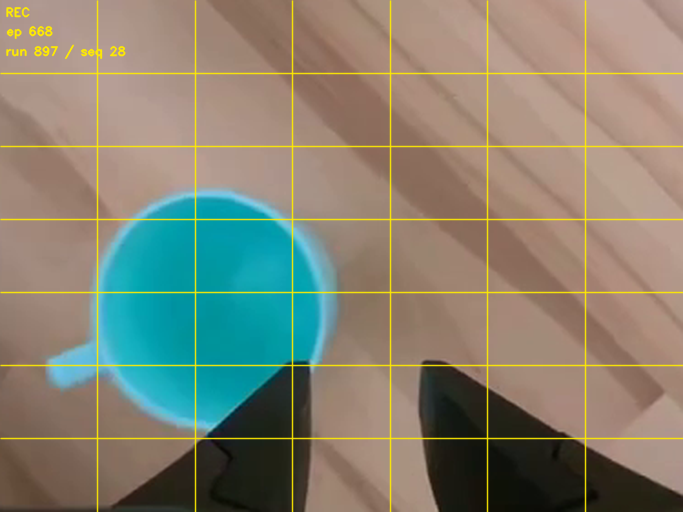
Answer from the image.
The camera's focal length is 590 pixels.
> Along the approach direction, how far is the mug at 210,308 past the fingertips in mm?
roughly 179 millimetres
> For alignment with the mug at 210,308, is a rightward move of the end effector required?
no
